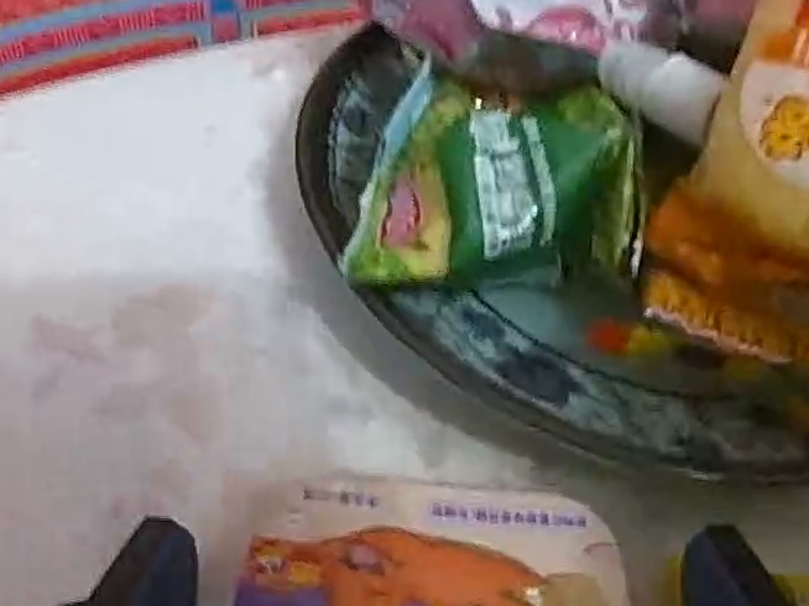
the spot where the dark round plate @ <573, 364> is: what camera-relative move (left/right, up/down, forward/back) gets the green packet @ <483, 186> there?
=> 1.8 cm to the right, 3.1 cm down and 1.0 cm forward
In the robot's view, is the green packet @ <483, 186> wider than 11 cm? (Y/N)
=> N
